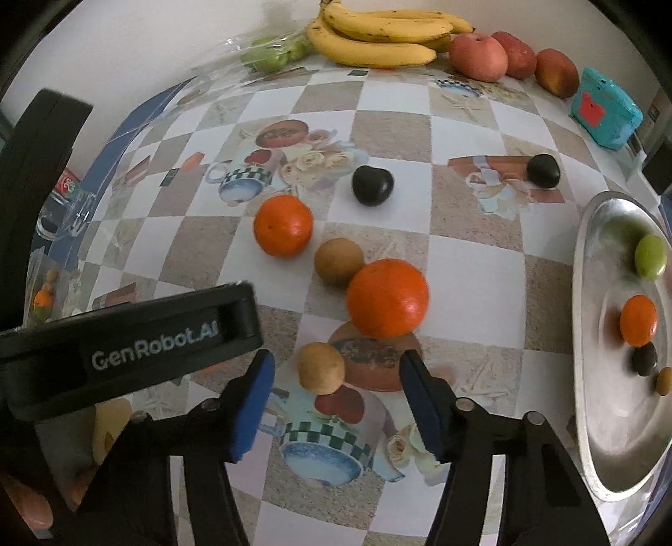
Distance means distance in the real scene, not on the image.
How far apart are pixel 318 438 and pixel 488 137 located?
0.836 ft

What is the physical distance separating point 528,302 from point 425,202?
0.304ft

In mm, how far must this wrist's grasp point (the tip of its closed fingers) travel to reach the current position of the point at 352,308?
31

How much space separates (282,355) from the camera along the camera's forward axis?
142 mm

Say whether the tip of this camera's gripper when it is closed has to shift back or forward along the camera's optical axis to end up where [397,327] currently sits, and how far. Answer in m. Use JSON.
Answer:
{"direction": "back", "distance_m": 0.018}

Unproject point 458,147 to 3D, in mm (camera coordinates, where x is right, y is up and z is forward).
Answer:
(97, 111, 164)

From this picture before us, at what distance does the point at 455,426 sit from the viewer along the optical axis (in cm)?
6.6

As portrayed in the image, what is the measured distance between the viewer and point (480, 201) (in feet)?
0.486

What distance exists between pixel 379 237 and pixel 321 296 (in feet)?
0.165

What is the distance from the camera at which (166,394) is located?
5.76 inches

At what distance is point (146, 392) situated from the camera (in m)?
0.150

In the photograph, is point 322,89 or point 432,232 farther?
point 322,89

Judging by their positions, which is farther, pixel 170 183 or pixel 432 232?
pixel 170 183

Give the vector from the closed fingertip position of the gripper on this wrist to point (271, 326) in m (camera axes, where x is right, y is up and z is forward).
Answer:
(-0.038, 0.014, 0.020)

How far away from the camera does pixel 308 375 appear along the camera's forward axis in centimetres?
11.8

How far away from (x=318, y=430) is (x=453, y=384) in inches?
3.02

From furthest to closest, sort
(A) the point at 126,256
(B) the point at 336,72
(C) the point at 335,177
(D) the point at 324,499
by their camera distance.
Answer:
1. (B) the point at 336,72
2. (A) the point at 126,256
3. (C) the point at 335,177
4. (D) the point at 324,499

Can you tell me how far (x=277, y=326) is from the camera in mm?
148

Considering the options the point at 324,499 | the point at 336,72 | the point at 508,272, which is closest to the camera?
the point at 324,499

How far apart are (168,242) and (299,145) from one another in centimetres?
14.0

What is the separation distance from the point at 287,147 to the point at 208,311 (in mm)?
182

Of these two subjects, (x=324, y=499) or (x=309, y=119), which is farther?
(x=309, y=119)

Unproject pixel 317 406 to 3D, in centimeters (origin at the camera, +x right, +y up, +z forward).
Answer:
(-0.9, -6.4, 12.9)

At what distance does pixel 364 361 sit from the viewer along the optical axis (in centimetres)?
13.4

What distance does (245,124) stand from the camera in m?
0.220

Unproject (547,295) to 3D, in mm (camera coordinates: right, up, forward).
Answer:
(134, -4, 122)

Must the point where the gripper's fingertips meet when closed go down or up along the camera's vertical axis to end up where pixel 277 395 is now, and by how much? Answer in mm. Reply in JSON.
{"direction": "down", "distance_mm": 24}
